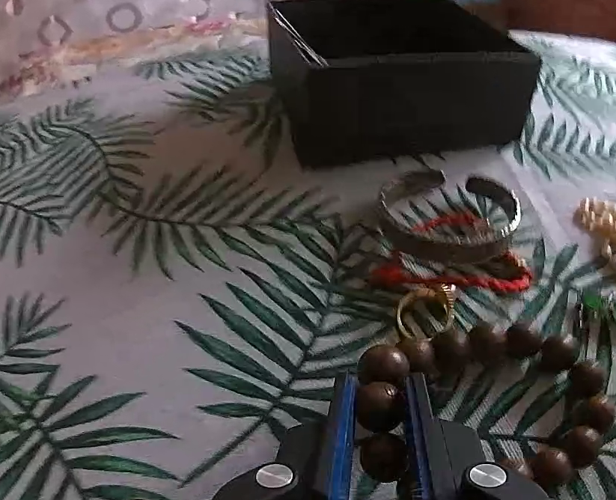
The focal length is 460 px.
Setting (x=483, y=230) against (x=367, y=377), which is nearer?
(x=367, y=377)

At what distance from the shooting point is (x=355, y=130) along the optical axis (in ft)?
0.705

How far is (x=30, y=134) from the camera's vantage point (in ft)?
0.932

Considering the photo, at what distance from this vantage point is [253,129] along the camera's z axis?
258mm

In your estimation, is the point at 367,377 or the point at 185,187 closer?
the point at 367,377

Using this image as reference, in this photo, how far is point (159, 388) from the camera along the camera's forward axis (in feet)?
0.480

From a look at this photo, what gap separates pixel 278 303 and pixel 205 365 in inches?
1.43

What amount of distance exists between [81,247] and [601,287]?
23.3 cm

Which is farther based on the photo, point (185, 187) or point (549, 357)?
point (185, 187)

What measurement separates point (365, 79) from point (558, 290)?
124 millimetres

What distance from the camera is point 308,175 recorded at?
0.225 metres

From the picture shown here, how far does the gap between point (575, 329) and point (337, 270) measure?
0.096 meters

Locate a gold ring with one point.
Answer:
(425, 309)

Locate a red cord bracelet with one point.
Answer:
[456,273]

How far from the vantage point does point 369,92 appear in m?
0.200

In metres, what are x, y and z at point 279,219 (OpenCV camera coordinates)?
(-0.013, -0.013, 0.203)

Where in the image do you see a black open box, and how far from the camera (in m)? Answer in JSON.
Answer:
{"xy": [403, 78], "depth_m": 0.199}

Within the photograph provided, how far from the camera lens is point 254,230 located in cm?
19.8

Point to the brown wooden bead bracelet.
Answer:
[531,354]

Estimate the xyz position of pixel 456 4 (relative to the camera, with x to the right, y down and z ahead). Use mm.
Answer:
(95, -170, 270)

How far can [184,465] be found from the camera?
0.127 meters
